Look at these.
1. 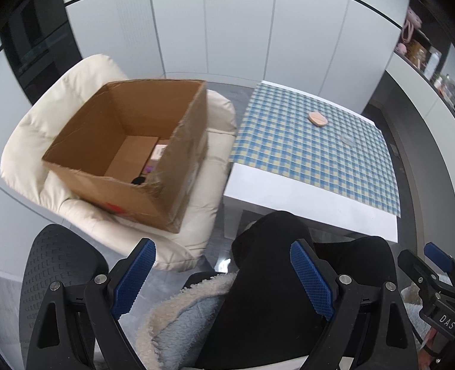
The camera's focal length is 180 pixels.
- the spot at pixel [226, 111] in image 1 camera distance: 51.3cm
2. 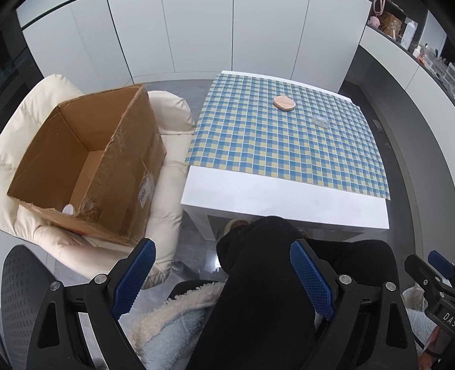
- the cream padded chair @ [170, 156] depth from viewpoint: 48.5cm
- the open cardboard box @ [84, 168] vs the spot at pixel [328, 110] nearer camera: the open cardboard box @ [84, 168]
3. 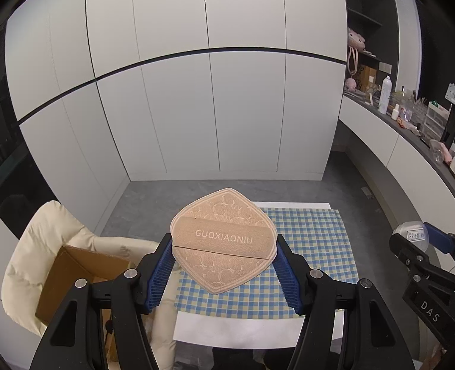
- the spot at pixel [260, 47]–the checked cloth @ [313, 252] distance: 111.4cm
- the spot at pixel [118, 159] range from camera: 142.6cm
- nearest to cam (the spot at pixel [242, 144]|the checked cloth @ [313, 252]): the checked cloth @ [313, 252]
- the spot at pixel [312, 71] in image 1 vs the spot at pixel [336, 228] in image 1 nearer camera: the spot at pixel [336, 228] in image 1
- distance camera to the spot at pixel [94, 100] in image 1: 35.0cm
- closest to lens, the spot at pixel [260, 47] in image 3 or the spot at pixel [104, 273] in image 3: the spot at pixel [104, 273] in image 3
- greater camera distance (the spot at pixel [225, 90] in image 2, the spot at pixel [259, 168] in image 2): the spot at pixel [225, 90] in image 2
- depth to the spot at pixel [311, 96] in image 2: 55.7cm
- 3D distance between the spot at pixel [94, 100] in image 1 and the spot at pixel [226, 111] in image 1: 37.7cm
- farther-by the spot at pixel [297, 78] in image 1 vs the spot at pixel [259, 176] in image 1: 75.1cm
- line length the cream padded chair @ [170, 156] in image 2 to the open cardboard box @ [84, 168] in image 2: 29.7cm
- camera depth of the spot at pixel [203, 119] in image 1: 39.5cm
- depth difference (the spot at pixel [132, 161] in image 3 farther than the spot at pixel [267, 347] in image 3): 115.1cm
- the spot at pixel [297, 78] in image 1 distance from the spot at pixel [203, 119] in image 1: 120.9cm
